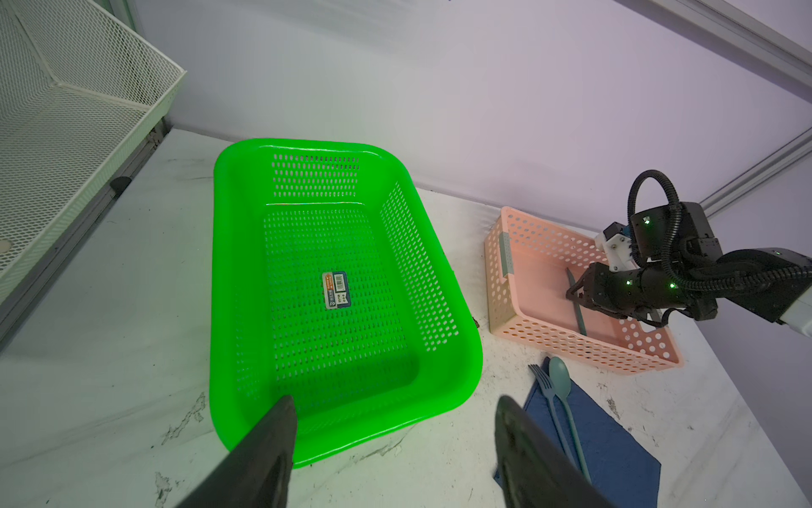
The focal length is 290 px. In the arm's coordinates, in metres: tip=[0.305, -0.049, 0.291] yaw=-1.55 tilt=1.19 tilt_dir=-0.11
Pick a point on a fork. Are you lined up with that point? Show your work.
Fork: at (547, 391)
Where the gripper would land, going straight down: (318, 479)
Gap right in the image ≈ 0.310 m
Gap up in the image ≈ 0.097 m
Image right, in the arm's axes = (cos(yaw), sin(yaw)) = (cos(-1.55), sin(-1.55)) = (0.021, -1.000)
Image up, in the arm's axes = (-sin(yaw), cos(yaw)) = (1.000, 0.021)
Move = gap right × image right + gap up × image up = 0.310 × (0.021, -1.000) + 0.097 × (1.000, 0.021) = (0.104, -0.308) m
Target = tip + move = (0.305, -0.049) + (0.104, -0.308) = (0.409, -0.357) m
Distance to move = √(0.104² + (-0.308)²) = 0.325 m
Lined up (within 0.02 m)? 0.325 ≥ 0.02, so no
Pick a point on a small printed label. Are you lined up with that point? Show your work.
Small printed label: at (336, 290)
Where the gripper would land, going straight down: (318, 479)
Gap right in the image ≈ -0.010 m, ignoring height (the point only appears right of the landing spot because of the viewpoint)
Gap up in the image ≈ 0.202 m
Image right, in the arm's axes = (cos(yaw), sin(yaw)) = (cos(-1.55), sin(-1.55)) = (0.021, -1.000)
Image up, in the arm's axes = (-sin(yaw), cos(yaw)) = (1.000, 0.021)
Move = gap right × image right + gap up × image up = -0.010 × (0.021, -1.000) + 0.202 × (1.000, 0.021) = (0.202, 0.014) m
Target = tip + move = (0.305, -0.049) + (0.202, 0.014) = (0.507, -0.035) m
Distance to move = √(0.202² + 0.014²) = 0.202 m
Lined up (within 0.02 m)? 0.202 ≥ 0.02, so no
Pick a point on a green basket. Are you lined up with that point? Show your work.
Green basket: at (412, 264)
Where the gripper would land, going straight down: (318, 479)
Gap right in the image ≈ 0.089 m
Gap up in the image ≈ 0.229 m
Image right, in the arm's axes = (cos(yaw), sin(yaw)) = (cos(-1.55), sin(-1.55)) = (0.021, -1.000)
Image up, in the arm's axes = (-sin(yaw), cos(yaw)) = (1.000, 0.021)
Move = gap right × image right + gap up × image up = 0.089 × (0.021, -1.000) + 0.229 × (1.000, 0.021) = (0.231, -0.084) m
Target = tip + move = (0.305, -0.049) + (0.231, -0.084) = (0.536, -0.133) m
Distance to move = √(0.231² + (-0.084)²) = 0.246 m
Lined up (within 0.02 m)? 0.246 ≥ 0.02, so no
